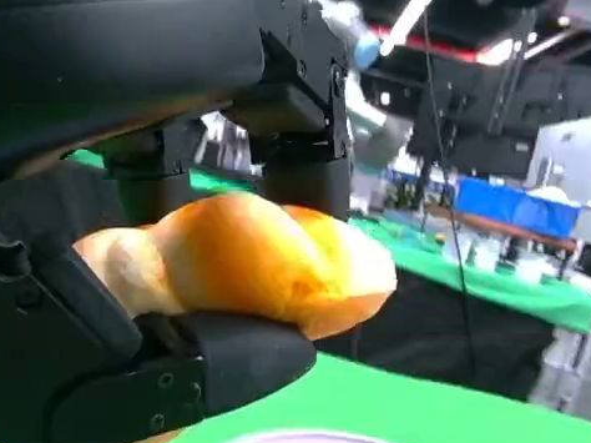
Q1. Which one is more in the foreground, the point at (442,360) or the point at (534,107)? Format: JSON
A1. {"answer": "point at (442,360)"}

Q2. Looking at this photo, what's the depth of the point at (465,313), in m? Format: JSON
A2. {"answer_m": 0.897}

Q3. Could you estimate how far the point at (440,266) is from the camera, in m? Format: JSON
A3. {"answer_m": 0.899}

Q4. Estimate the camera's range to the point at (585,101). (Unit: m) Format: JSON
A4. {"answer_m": 1.847}

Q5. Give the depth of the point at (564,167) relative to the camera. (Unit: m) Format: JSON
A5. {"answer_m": 1.324}

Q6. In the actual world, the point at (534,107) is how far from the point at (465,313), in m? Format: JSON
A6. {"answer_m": 1.323}

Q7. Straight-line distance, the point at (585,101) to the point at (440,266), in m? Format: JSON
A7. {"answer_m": 1.352}

